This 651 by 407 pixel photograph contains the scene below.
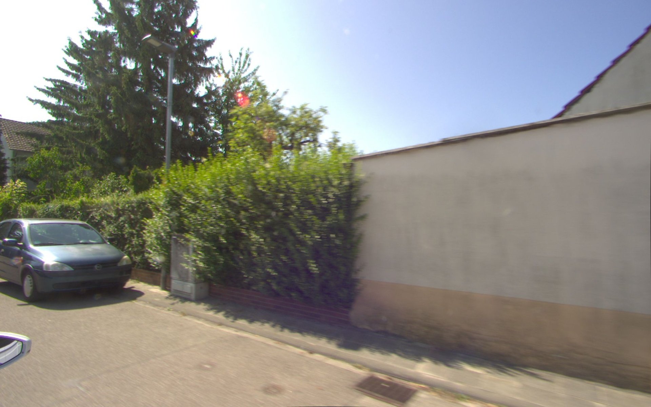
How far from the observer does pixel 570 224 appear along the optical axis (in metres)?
3.31

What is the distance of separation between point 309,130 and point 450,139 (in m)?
3.13

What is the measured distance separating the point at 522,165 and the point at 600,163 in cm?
65

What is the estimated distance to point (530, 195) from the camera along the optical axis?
3.51 meters

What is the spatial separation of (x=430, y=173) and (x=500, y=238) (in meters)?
1.08

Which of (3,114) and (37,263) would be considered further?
(3,114)

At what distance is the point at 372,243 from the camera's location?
178 inches

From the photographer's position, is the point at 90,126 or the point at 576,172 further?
the point at 90,126

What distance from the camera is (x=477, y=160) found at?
3.82m

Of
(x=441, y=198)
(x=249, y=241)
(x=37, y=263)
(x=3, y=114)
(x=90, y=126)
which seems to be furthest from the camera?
(x=3, y=114)

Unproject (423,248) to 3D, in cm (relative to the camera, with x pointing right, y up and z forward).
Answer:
(120, -46, 412)

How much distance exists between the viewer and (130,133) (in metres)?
20.7

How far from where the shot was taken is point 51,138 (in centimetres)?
2715

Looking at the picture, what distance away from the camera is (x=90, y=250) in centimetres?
638

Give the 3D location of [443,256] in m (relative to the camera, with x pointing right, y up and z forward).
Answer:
(1.40, -0.54, 3.96)

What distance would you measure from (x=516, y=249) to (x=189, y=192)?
5.59 meters

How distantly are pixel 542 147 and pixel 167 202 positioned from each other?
254 inches

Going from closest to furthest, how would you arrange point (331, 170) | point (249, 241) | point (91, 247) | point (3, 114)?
point (331, 170) < point (249, 241) < point (91, 247) < point (3, 114)

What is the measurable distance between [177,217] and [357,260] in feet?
13.6

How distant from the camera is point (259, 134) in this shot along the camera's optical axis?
6.39 m

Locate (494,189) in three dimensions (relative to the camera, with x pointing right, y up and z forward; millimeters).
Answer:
(1879, 215, 3701)

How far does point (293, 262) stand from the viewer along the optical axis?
5.18m
